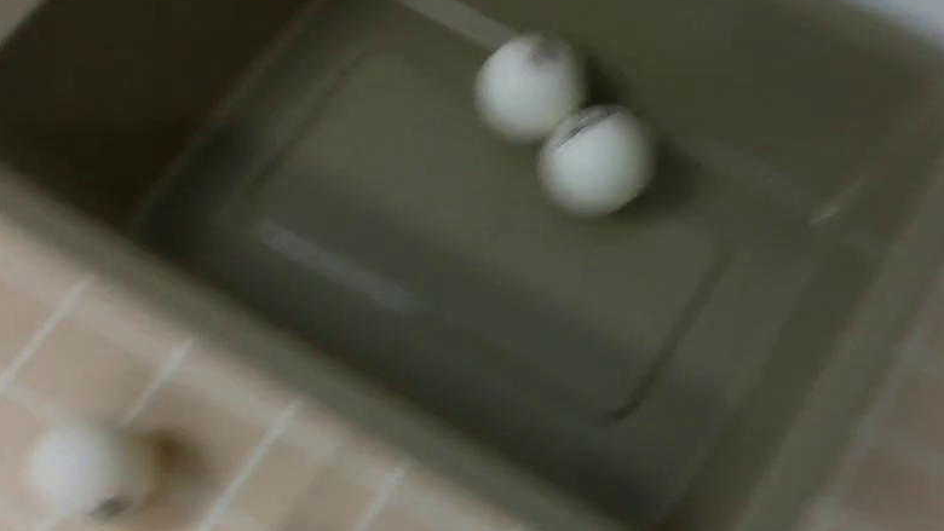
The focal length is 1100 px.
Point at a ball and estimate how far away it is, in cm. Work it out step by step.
Location: (533, 70)
Endpoints: (485, 123), (571, 49)
Apparent span = √((571 − 485)² + (123 − 49)²) = 113 px
Actual span ≈ 4.5 cm
Depth = focal length × actual span ÷ apparent span = 1100 × 4.5 ÷ 113 = 43.8 cm
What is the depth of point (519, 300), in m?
0.424
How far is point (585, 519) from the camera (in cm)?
30.1
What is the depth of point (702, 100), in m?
0.446
